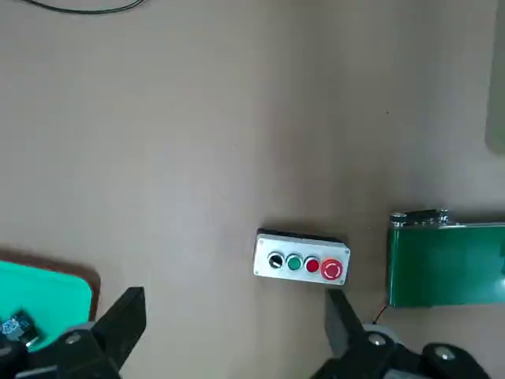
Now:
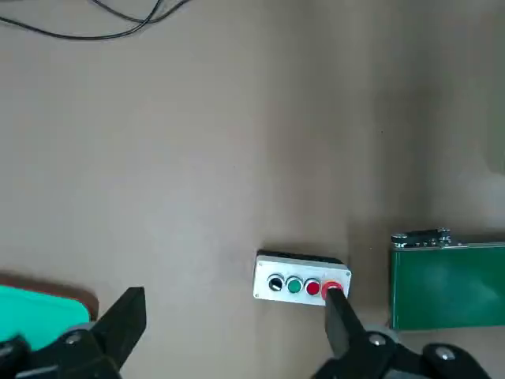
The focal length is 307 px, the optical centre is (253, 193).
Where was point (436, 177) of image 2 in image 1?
[437, 157]
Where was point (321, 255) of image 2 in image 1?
[320, 234]
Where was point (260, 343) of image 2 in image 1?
[259, 320]
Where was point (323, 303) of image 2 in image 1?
[322, 281]
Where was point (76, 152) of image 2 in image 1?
[75, 128]
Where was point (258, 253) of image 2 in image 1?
[258, 232]
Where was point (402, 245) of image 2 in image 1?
[401, 223]
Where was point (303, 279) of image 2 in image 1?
[303, 257]
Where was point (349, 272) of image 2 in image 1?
[348, 250]
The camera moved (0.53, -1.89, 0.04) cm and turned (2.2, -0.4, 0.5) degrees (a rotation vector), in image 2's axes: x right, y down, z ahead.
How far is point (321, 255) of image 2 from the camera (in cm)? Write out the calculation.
Same point in image 1: (320, 234)
Lens distortion: small
Corrected for the turn = (320, 234) rotated by (-2.2, 0.4, -0.5) degrees = (323, 246)
Disparity in y = 246 - 255 = -9 px, too small to triangulate
Depth ≈ 61.1 cm
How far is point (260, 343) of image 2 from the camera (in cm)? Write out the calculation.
Same point in image 1: (259, 320)
Lens distortion: small
Corrected for the turn = (259, 320) rotated by (-2.2, 0.4, -0.5) degrees = (262, 334)
Disparity in y = 334 - 343 = -9 px, too small to triangulate
Depth ≈ 62.7 cm
